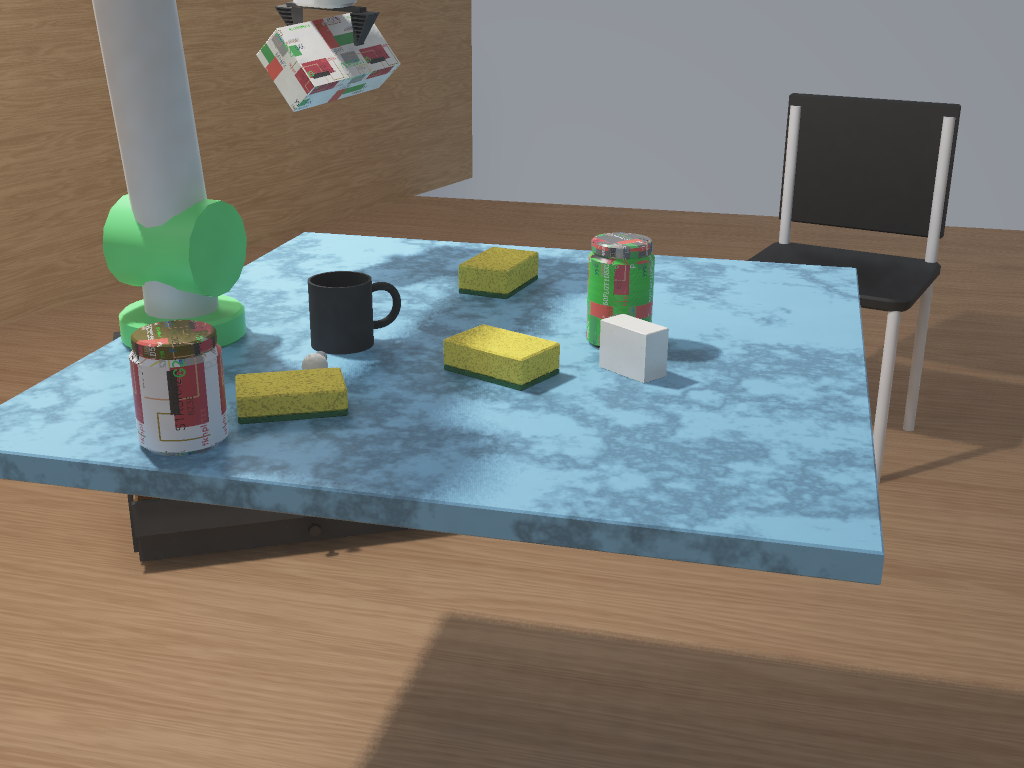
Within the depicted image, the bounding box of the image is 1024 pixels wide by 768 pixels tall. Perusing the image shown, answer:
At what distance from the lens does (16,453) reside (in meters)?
1.11

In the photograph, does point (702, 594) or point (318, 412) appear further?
point (702, 594)

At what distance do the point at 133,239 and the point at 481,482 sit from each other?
0.55m

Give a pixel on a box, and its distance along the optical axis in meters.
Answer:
(325, 61), 1.586 meters

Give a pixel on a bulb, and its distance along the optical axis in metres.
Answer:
(315, 361), 1.279 metres

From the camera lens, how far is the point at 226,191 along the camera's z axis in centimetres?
481.3

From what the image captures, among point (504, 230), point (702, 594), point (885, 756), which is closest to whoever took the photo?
point (885, 756)

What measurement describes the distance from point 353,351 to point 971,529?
1789mm

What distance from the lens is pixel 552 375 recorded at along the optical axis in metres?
1.30

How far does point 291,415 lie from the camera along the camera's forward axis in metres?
1.18

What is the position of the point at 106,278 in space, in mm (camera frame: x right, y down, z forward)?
(-1472, -383, 4346)

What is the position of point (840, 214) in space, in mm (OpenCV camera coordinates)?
(852, -439, 3105)

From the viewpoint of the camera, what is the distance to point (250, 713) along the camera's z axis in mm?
2011

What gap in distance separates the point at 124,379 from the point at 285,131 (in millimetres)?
3954

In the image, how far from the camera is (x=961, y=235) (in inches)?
207.57

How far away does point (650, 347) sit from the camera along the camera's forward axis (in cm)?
127.8

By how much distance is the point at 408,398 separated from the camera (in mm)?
1243

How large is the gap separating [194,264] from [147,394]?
28.9 centimetres

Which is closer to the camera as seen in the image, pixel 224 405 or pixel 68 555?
pixel 224 405
